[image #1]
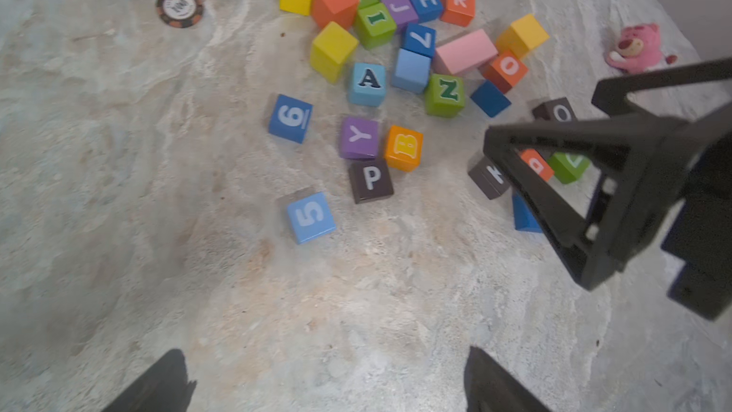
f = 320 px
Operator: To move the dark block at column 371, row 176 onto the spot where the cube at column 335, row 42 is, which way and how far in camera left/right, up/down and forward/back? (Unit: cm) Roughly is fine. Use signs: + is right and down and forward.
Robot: (-3, -10, +1)
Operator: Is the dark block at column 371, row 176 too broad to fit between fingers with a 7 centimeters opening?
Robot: no
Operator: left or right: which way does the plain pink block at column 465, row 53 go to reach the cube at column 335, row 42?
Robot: left
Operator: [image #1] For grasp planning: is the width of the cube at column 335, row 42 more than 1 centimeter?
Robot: yes
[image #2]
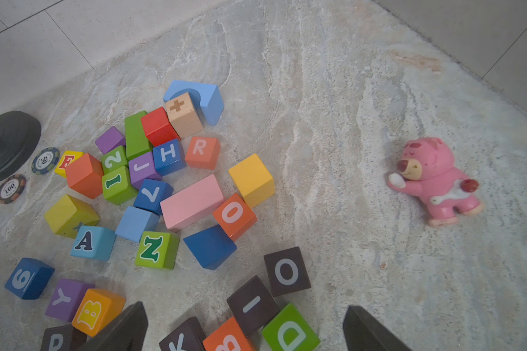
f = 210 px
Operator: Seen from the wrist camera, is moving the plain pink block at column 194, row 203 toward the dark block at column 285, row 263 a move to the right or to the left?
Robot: right
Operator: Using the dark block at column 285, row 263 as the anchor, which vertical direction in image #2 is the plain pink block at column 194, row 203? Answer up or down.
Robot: up
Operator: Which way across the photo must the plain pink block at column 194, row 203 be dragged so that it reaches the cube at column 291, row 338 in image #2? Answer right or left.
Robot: right
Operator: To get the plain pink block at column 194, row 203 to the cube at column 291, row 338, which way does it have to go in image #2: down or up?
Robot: down
